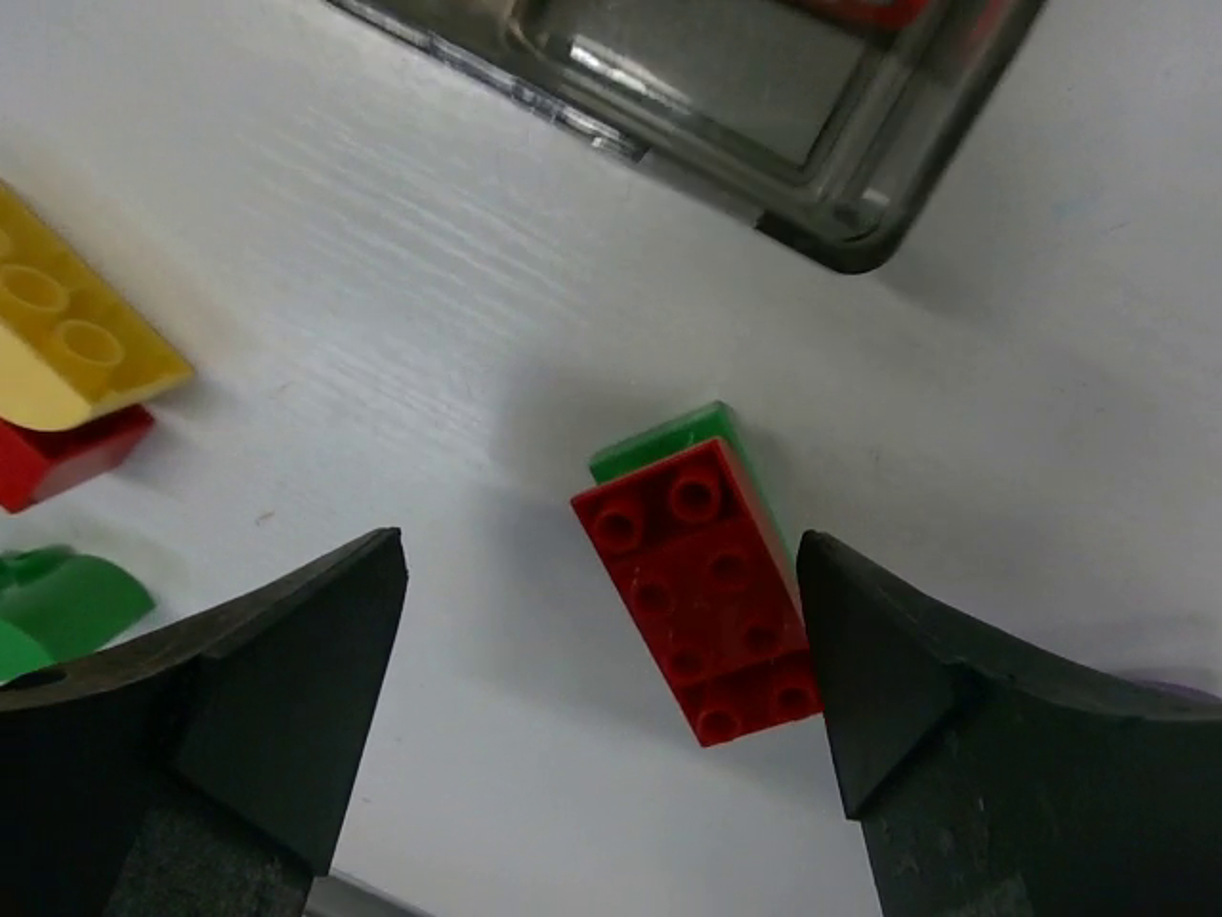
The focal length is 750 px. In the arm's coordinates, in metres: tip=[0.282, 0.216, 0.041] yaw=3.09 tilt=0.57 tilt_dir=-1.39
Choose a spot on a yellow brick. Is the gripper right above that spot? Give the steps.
Yellow brick: pixel (83, 358)
Going straight down, the gripper lands at: (598, 549)
Gap right in the image ~ -0.112 m
Gap up in the image ~ 0.034 m
Image right, in the arm's axes = (cos(yaw), sin(yaw)) = (cos(3.09), sin(3.09)) = (-0.999, 0.052)
Image up, in the arm's axes = (-sin(yaw), cos(yaw)) = (-0.052, -0.999)
Move = gap right * image right + gap up * image up = -0.112 * (-0.999, 0.052) + 0.034 * (-0.052, -0.999) = (0.110, -0.040) m
Target = tip + move = (0.282, 0.216) + (0.110, -0.040) = (0.392, 0.176) m
Length of the move = sqrt(0.110**2 + (-0.040)**2) = 0.117 m
Lined up (within 0.02 m)? 0.117 >= 0.02, so no
